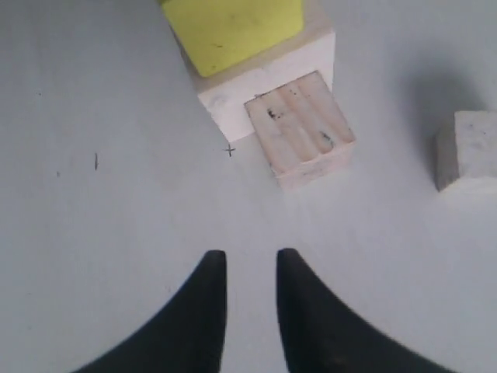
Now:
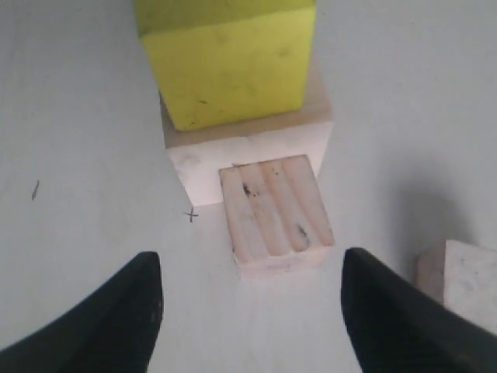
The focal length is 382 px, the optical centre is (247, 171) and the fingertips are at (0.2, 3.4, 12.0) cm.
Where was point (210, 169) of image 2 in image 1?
[237, 104]
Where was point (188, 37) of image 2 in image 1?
out of view
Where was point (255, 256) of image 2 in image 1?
[290, 166]
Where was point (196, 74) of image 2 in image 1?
[207, 23]
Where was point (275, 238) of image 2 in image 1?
[303, 147]
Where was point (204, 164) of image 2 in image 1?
[231, 101]
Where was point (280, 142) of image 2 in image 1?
[292, 65]
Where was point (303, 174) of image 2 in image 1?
[317, 88]
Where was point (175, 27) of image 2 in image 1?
out of view
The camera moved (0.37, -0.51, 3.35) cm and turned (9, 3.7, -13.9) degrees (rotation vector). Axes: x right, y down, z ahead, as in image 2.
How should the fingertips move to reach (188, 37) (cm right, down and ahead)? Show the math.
In image 1: out of view, so can't triangulate
Estimated depth: about 12.8 cm
Right of the camera = (x - centre x) * depth / focal length = (188 - 247) * 12.8 / 382 = -2.0 cm
Down from the camera = (y - centre y) * depth / focal length = (37 - 171) * 12.8 / 382 = -4.5 cm
Offset = (right, down, depth) - fingertips = (-2.0, -4.5, 12.8) - (0.2, 3.4, 12.0) = (-2.2, -7.9, 0.8) cm
Is that point where the fingertips would close? no
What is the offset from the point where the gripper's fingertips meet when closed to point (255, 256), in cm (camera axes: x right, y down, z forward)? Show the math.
In image 1: (290, 166)
Lens distortion: small
Without the rotation = (290, 166) rotated by (-9, -3.7, 13.9) degrees = (258, 233)
Disparity in y = 233 - 256 = -23 px
Pixels from centre = 233 - 171 = 62 px
Depth = (focal length * move down - pixels from centre * move ahead) / disparity = (382 * (-0.51) - 62 * 3.35) / (-23) = (-194.82 - 207.7) / (-23) = -402.52 / (-23) = 17.5 cm
Right of the camera = (x - centre x) * depth / focal length = (255 - 247) * 17.5 / 382 = 0.4 cm
Down from the camera = (y - centre y) * depth / focal length = (256 - 171) * 17.5 / 382 = 3.9 cm
Offset = (right, down, depth) - fingertips = (0.4, 3.9, 17.5) - (0.2, 3.4, 12.0) = (0.2, 0.5, 5.5) cm
Is that point where the fingertips would close? no
